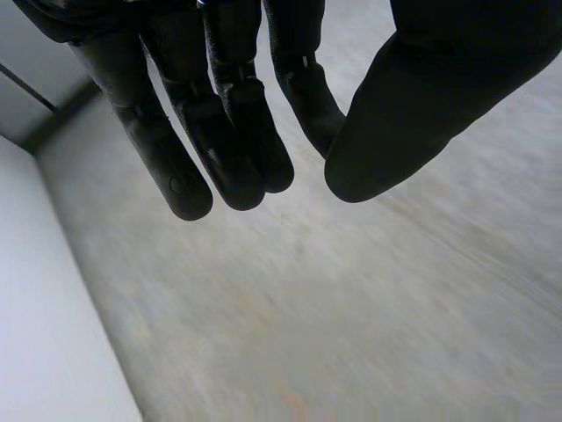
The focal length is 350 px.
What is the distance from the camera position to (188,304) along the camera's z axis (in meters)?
0.670

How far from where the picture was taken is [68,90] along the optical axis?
1153mm

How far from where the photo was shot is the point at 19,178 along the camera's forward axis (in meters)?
0.978

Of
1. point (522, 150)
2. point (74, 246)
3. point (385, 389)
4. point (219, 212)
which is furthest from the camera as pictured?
point (74, 246)

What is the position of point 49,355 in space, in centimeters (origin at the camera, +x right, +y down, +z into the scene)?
(-36.8, 22.4, 54.1)

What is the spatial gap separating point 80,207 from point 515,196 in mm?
1023

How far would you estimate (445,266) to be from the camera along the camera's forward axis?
0.522 meters

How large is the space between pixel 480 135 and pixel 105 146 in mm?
1009

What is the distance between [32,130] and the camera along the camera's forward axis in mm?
1152

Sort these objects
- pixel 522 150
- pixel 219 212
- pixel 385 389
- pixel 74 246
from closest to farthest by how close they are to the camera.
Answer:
pixel 385 389
pixel 522 150
pixel 219 212
pixel 74 246

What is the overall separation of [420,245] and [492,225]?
0.359ft

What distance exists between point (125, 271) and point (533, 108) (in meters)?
0.869

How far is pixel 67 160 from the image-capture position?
111.2 cm

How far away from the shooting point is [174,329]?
65.5cm

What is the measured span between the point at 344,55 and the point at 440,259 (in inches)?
21.94

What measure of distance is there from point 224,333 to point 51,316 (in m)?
0.316

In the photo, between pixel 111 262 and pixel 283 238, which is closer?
pixel 283 238

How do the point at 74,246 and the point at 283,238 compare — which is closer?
the point at 283,238

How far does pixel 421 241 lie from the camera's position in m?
0.555

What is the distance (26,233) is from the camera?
0.780 metres

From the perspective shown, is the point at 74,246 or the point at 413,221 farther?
the point at 74,246

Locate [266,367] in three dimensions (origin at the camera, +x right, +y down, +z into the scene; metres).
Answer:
(-0.025, 0.247, 0.555)

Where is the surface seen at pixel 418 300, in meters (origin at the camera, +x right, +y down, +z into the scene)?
(0.205, 0.129, 0.514)
